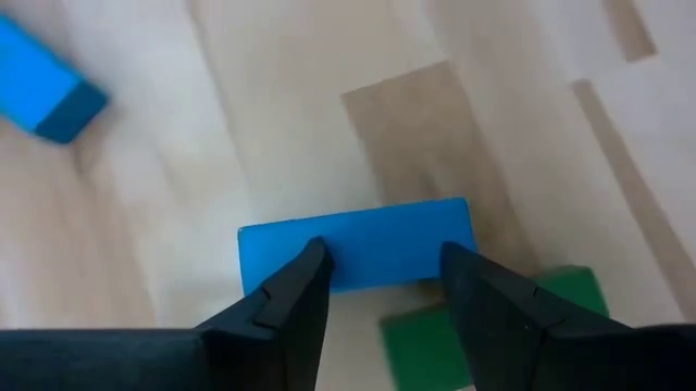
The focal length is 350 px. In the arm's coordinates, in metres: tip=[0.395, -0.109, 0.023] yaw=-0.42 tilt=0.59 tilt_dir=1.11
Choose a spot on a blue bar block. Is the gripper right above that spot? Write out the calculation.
Blue bar block: pixel (359, 241)
Spot straight below the gripper: (384, 260)
Gap right in the image ≈ -0.007 m
Gap up in the image ≈ 0.007 m
Image right, in the arm's axes = (cos(yaw), sin(yaw)) = (cos(-0.42), sin(-0.42)) = (0.913, -0.408)
Image up, in the arm's axes = (-sin(yaw), cos(yaw)) = (0.408, 0.913)
Move = gap right × image right + gap up × image up = -0.007 × (0.913, -0.408) + 0.007 × (0.408, 0.913) = (-0.004, 0.009) m
Goal = tip + move = (0.395, -0.109) + (-0.004, 0.009) = (0.391, -0.100) m
Length of the move = √((-0.004)² + 0.009²) = 0.010 m
Lined up (within 0.02 m)? 0.010 < 0.02, so yes
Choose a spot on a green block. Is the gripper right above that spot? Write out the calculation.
Green block: pixel (580, 287)
Spot straight below the gripper: (384, 260)
Gap right in the image ≈ 0.064 m
Gap up in the image ≈ -0.009 m
Image right, in the arm's axes = (cos(yaw), sin(yaw)) = (cos(-0.42), sin(-0.42)) = (0.913, -0.408)
Image up, in the arm's axes = (-sin(yaw), cos(yaw)) = (0.408, 0.913)
Move = gap right × image right + gap up × image up = 0.064 × (0.913, -0.408) + (-0.009) × (0.408, 0.913) = (0.055, -0.034) m
Goal = tip + move = (0.395, -0.109) + (0.055, -0.034) = (0.450, -0.143) m
Length of the move = √(0.055² + (-0.034)²) = 0.065 m
Lined up (within 0.02 m)? 0.065 ≥ 0.02, so no
